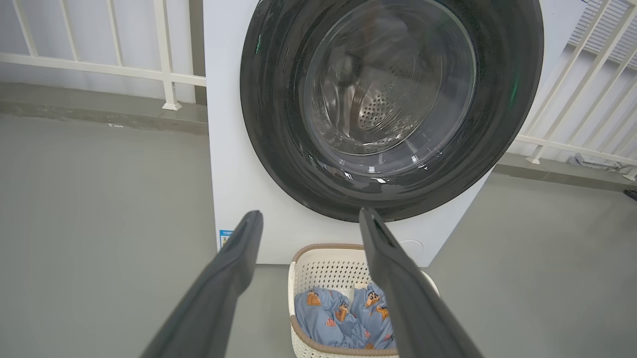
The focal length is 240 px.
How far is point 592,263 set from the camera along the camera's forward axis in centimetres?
86.8

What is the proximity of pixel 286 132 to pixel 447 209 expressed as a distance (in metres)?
0.420

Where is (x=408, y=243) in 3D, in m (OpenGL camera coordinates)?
(0.230, -0.175, -0.624)

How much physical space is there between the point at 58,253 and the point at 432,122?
2.882ft

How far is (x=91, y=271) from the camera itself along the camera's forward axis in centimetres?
52.2

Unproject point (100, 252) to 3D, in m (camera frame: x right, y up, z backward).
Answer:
(-0.519, -0.184, -0.566)

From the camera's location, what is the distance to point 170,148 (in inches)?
40.10

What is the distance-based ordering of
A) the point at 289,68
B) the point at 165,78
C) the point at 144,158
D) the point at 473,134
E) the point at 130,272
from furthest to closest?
the point at 165,78
the point at 144,158
the point at 130,272
the point at 473,134
the point at 289,68

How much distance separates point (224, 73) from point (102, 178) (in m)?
0.729

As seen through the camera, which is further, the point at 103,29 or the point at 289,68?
the point at 103,29

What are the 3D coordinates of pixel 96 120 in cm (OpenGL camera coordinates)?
(-102.6, 25.5, -109.2)

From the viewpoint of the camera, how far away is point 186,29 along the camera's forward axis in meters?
1.045

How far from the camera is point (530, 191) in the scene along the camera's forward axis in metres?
1.319

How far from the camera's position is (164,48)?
3.426 ft

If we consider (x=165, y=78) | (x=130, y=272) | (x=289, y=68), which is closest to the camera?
(x=289, y=68)

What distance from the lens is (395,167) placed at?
0.501m

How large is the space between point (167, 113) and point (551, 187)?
217.6 centimetres

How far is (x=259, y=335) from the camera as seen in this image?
1.589 feet

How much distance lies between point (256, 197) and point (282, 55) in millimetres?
264

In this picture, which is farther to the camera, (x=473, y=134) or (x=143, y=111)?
(x=143, y=111)

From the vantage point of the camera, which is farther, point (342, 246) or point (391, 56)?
point (342, 246)

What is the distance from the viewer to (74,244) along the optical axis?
56.8 cm

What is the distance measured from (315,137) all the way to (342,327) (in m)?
0.379
